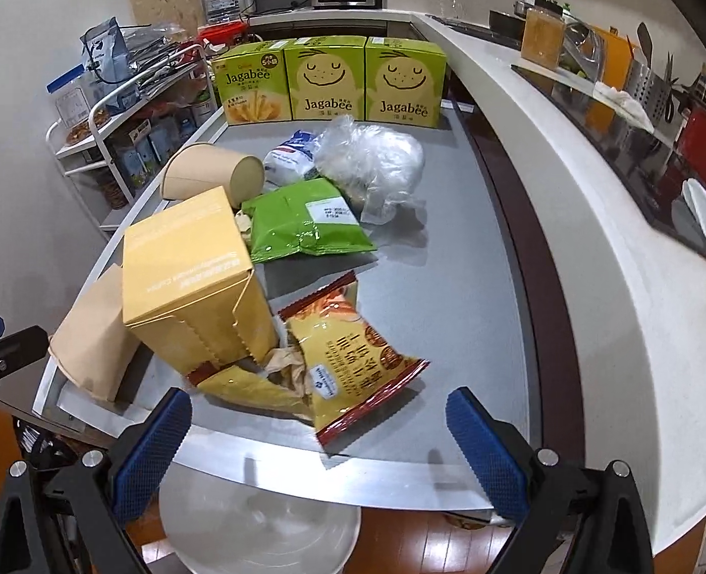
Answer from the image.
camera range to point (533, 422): 0.165 m
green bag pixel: (306, 220)
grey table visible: YES
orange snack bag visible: YES
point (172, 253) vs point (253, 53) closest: point (172, 253)
